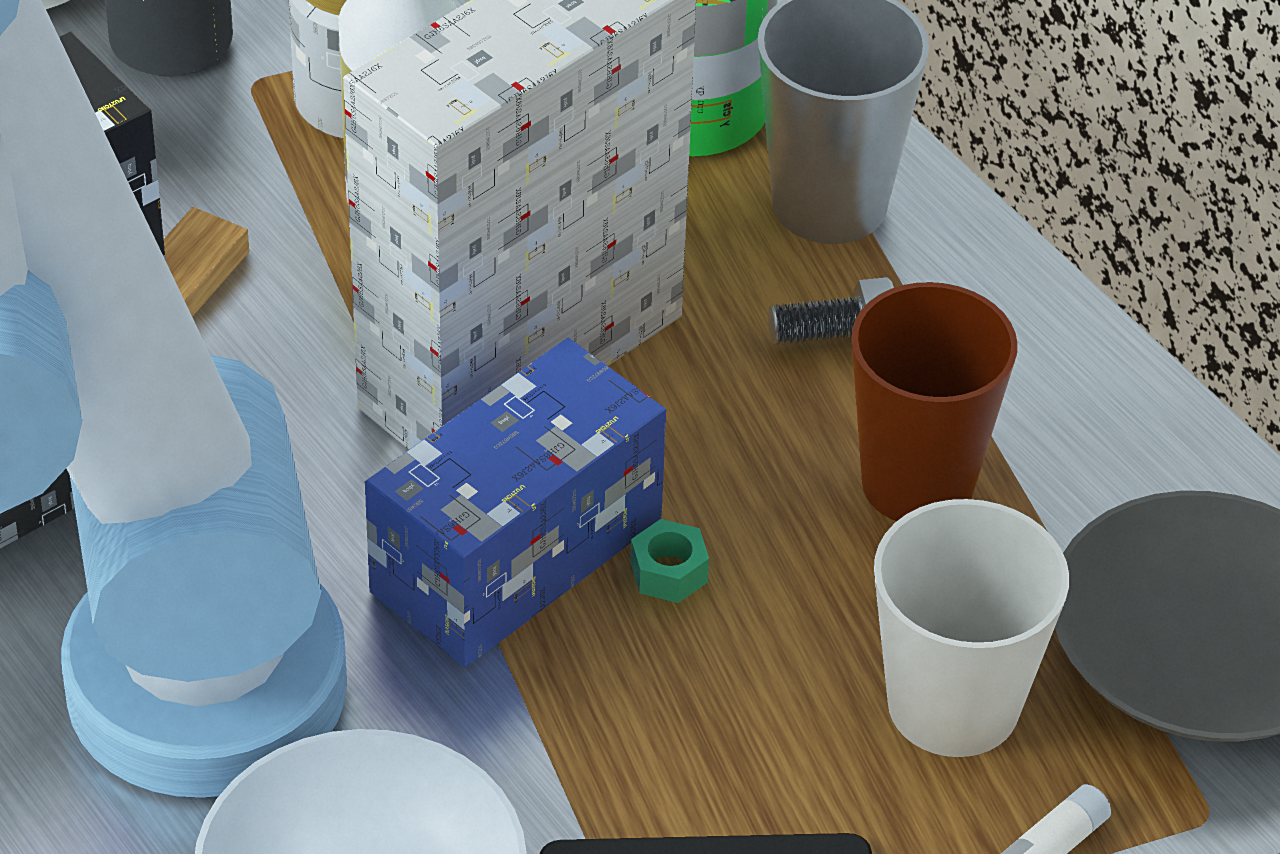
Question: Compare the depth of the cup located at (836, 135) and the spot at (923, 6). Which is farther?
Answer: the spot at (923, 6)

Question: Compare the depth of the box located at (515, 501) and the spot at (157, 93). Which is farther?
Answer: the spot at (157, 93)

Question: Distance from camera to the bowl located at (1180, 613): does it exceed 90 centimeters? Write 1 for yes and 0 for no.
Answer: 1

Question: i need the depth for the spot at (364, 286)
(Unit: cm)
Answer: Approximately 174 centimeters.

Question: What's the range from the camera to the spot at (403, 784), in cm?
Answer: The depth is 164 centimeters.

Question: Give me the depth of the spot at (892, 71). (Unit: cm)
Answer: 187 centimeters or so.

